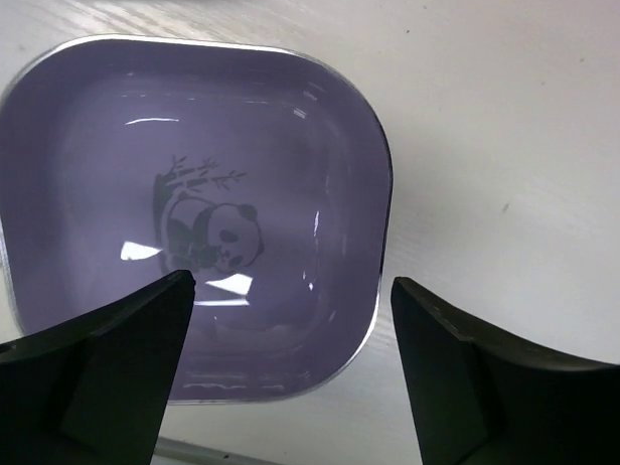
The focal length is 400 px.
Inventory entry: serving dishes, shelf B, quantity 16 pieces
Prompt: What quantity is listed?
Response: The listed quantity is 16 pieces.

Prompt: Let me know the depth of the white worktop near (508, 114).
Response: About 18.3 centimeters.

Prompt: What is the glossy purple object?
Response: It is a shallow dish with rounded corners.

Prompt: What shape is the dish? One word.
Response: Square

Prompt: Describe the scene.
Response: A shiny purple dish with a panda and bamboo design rests on a pale, slightly marked surface. Two dark gripper fingers reach in from the lower corners of the view. Bright reflections show on the glossy inside of the dish.

